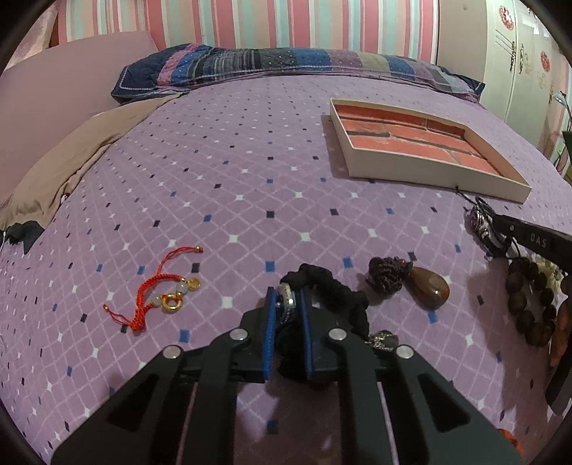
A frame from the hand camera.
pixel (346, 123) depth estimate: 34 cm.
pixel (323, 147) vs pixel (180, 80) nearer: Pixel (323, 147).
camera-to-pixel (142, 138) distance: 38 cm.
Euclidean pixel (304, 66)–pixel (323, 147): 84 cm.
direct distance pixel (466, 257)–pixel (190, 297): 22 cm.
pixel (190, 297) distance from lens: 13 cm.
